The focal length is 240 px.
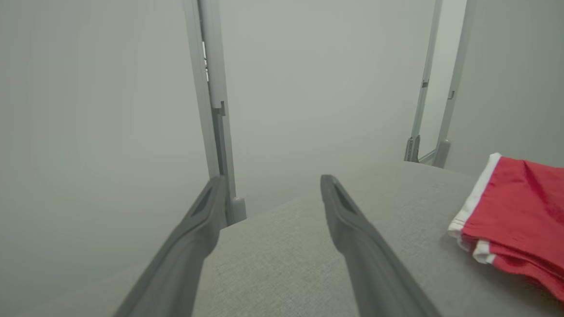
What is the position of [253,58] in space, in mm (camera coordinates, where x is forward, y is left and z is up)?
(575, 69, 241)

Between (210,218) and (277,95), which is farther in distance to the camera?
(277,95)

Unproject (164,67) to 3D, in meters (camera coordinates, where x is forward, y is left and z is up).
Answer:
(0.462, 0.229, 0.178)

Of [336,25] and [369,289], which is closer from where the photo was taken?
[369,289]

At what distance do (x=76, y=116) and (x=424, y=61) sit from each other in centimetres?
123.2

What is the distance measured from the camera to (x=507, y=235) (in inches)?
8.65

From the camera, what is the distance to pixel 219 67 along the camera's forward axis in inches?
21.09

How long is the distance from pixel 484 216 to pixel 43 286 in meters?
0.717

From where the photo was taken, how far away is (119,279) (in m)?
0.265

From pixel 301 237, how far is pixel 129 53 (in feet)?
1.421

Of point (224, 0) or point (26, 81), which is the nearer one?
point (26, 81)

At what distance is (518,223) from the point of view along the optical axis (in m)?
0.227

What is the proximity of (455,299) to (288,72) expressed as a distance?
584 millimetres

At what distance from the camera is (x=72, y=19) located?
359 mm

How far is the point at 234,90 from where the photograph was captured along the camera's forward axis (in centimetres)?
57.0

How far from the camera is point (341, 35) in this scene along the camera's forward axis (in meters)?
0.723

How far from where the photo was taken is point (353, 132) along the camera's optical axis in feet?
2.934

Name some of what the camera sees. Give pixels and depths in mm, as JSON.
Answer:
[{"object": "folded red garment", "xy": [528, 207], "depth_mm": 236}, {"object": "grey metal post", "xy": [209, 77], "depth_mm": 535}, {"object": "pale wall", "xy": [88, 86], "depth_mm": 394}]
